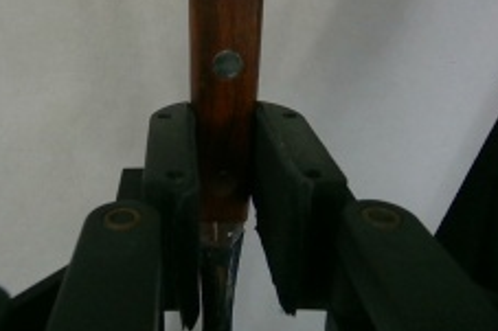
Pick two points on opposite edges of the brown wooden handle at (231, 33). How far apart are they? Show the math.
Physical size ≈ 1.1 cm
Endpoints: (191, 33), (259, 33)
Size in pixels = 259 - 191 = 68 px
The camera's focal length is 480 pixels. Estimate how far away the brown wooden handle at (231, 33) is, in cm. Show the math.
Depth = focal length × physical size / size in pixels = 480 × 1.1 / 68 = 7.8 cm
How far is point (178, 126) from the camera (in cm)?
8.8
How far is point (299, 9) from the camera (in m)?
0.14
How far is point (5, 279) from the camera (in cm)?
12.8
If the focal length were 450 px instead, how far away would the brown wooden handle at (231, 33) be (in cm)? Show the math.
Depth = focal length × physical size / size in pixels = 450 × 1.1 / 68 = 7.3 cm
